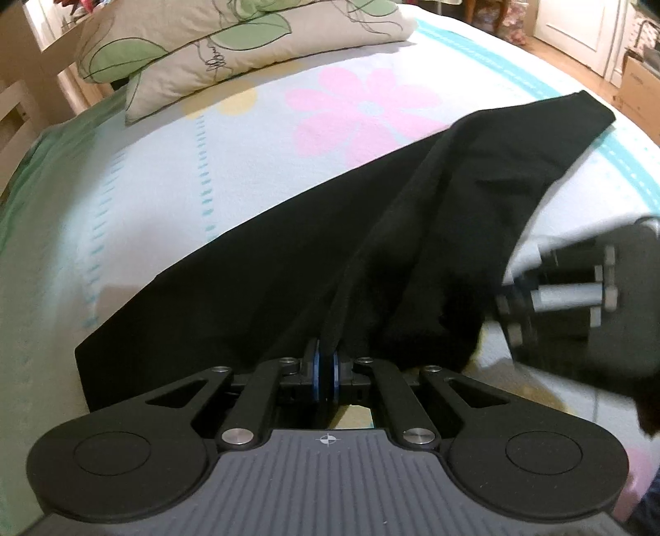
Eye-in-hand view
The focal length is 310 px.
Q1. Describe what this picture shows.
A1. Seen from above a gripper, a black piece of fabric lies on a bed with a flowered sheet and leaf-patterned pillows, while another dark gripper appears at the right.

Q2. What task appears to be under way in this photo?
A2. Folding or spreading out black cloth

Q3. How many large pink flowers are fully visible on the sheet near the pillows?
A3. One

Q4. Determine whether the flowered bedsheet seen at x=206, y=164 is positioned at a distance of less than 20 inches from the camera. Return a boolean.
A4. True

